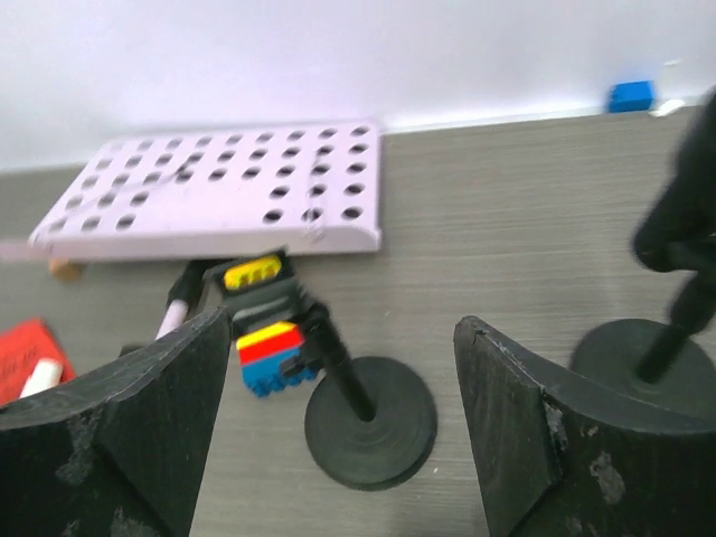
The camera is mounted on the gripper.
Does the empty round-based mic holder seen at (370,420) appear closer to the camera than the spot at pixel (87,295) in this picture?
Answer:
yep
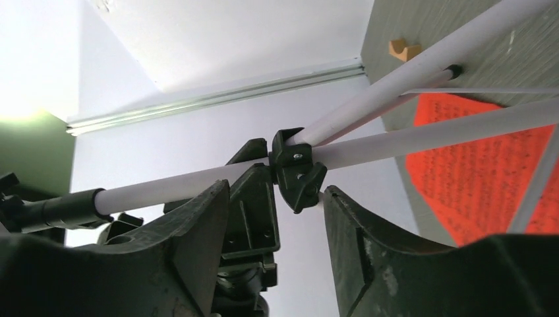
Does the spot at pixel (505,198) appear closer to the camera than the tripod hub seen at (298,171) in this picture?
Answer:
nope
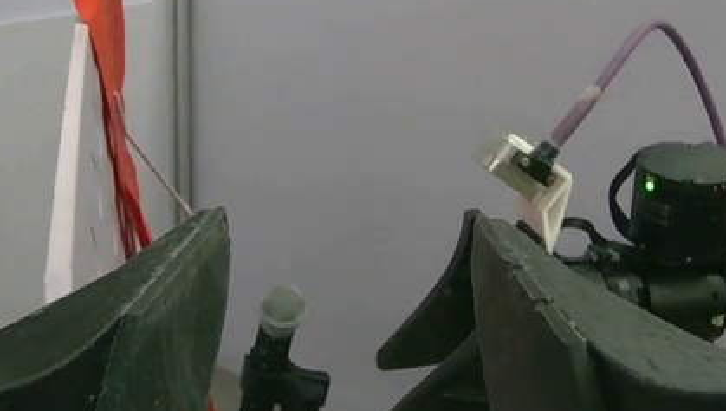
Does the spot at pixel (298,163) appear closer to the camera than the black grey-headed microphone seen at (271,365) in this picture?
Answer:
nope
